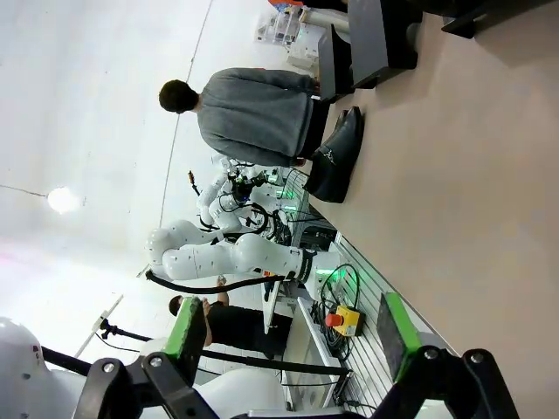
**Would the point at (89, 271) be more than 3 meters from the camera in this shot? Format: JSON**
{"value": true}

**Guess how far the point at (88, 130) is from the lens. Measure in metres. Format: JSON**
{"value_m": 4.55}

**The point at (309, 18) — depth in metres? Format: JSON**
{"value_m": 3.81}

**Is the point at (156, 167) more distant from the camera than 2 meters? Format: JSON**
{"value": true}

